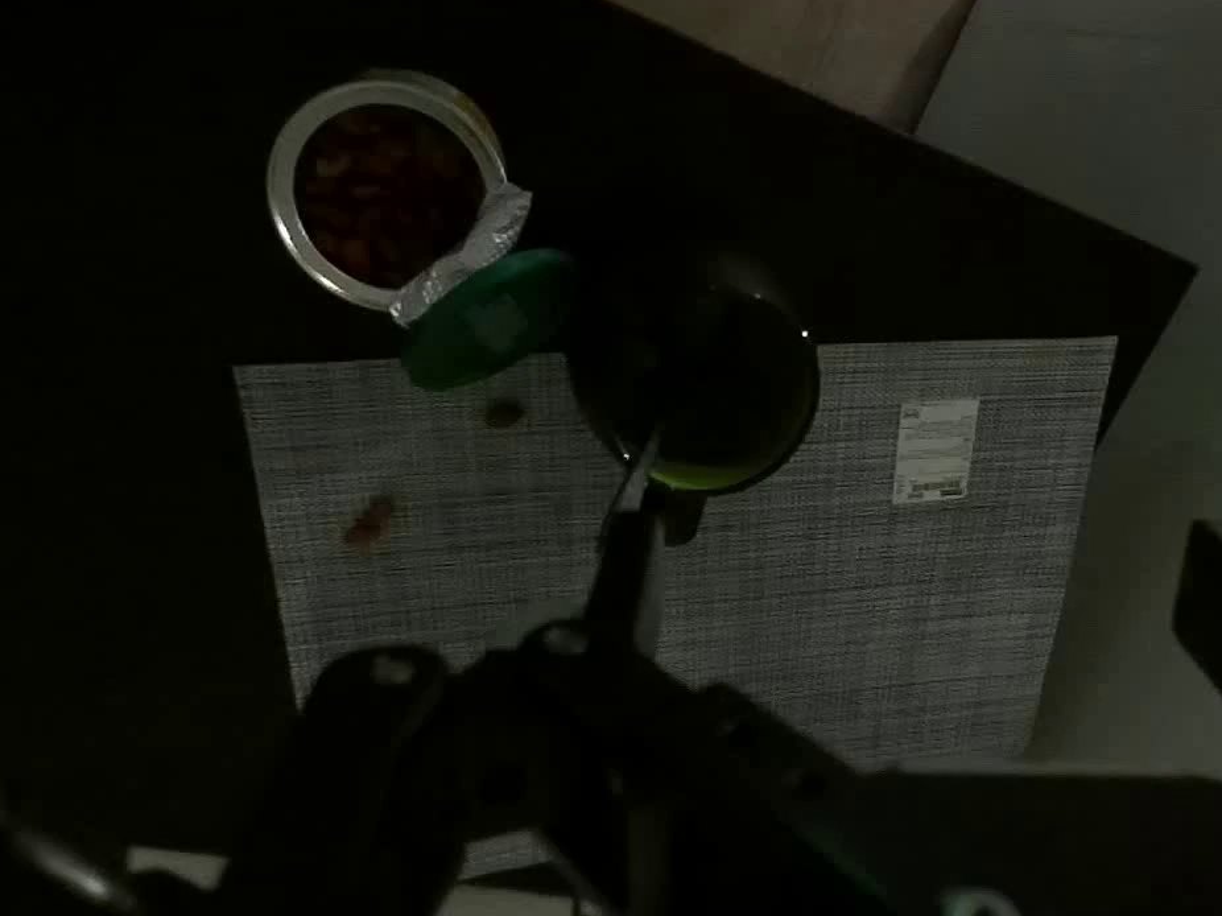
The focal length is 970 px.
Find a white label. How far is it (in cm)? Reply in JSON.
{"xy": [936, 449], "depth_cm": 53.7}
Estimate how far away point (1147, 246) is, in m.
0.506
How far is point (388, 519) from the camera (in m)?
0.486
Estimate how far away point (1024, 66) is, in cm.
93.7
